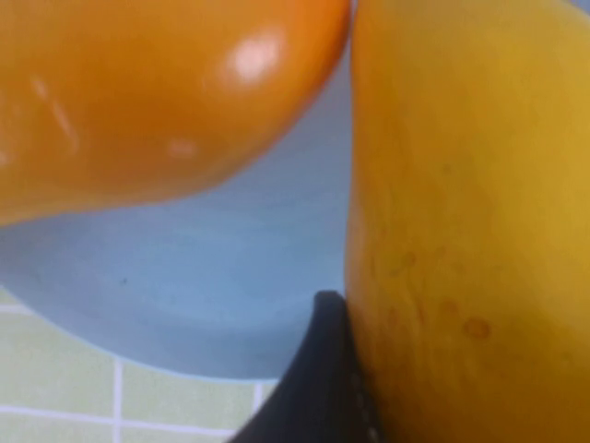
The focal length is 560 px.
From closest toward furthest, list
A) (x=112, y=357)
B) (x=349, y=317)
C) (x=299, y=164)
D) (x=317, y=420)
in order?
(x=317, y=420)
(x=349, y=317)
(x=299, y=164)
(x=112, y=357)

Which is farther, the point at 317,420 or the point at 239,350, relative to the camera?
the point at 239,350

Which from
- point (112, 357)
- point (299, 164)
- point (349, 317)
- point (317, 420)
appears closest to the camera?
point (317, 420)

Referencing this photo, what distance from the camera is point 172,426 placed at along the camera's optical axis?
197mm

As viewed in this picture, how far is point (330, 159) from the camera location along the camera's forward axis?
16.7cm

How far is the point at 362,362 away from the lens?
90 millimetres

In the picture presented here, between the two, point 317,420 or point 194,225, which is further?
point 194,225

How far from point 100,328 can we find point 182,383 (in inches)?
1.34

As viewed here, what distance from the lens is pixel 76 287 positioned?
17.9 cm

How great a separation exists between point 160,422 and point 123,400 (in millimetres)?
15

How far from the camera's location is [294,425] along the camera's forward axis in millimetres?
68

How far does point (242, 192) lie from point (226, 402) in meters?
0.075

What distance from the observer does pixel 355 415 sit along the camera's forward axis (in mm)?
71

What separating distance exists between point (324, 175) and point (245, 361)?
6.5 centimetres

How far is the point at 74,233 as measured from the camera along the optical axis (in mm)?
175

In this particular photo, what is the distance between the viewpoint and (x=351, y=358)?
8.6cm

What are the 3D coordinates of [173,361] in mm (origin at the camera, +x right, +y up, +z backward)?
(-38, -41, -181)

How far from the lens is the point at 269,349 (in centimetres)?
18.1

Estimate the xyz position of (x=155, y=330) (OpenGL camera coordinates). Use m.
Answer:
(-0.045, -0.032, -0.182)

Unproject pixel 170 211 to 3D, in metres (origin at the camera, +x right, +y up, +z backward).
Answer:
(-0.038, 0.007, -0.173)

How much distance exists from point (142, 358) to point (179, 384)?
0.74 inches

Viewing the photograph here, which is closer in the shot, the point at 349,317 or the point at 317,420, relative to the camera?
the point at 317,420

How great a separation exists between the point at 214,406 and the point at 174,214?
0.227 ft
